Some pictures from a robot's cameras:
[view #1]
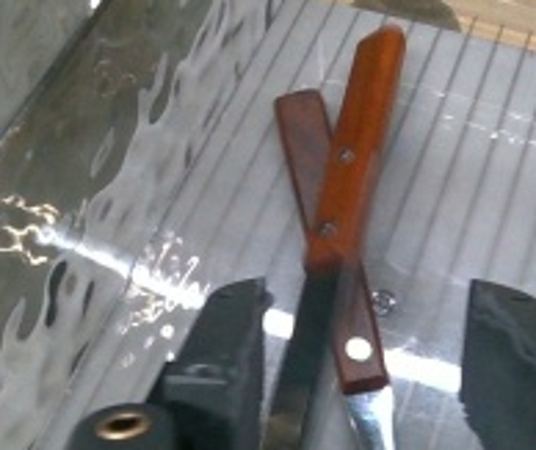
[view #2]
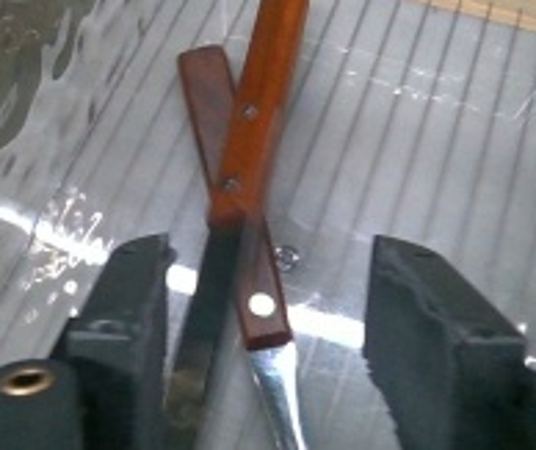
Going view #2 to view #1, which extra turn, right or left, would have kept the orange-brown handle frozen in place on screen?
right
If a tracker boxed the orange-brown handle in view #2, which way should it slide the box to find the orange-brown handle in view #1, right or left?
right
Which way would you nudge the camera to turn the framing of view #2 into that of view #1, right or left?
left
